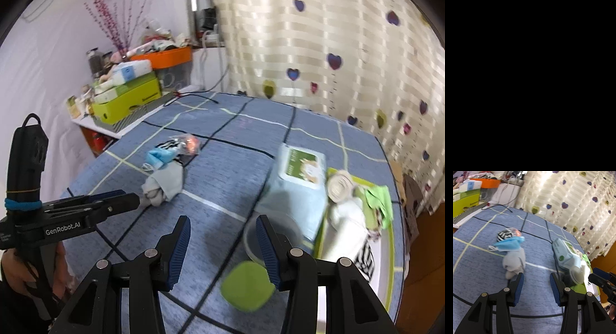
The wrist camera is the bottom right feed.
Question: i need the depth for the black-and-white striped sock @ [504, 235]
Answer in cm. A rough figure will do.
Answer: 24 centimeters or so.

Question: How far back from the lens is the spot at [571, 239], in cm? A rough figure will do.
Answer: That's 59 centimeters.

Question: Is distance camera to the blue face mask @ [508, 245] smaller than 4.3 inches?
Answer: No

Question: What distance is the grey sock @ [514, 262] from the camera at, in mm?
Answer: 175 millimeters from the camera.

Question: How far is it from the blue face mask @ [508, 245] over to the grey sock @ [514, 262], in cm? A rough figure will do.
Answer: Best guess: 5 centimeters.

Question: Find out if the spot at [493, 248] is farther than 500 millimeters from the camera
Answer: No

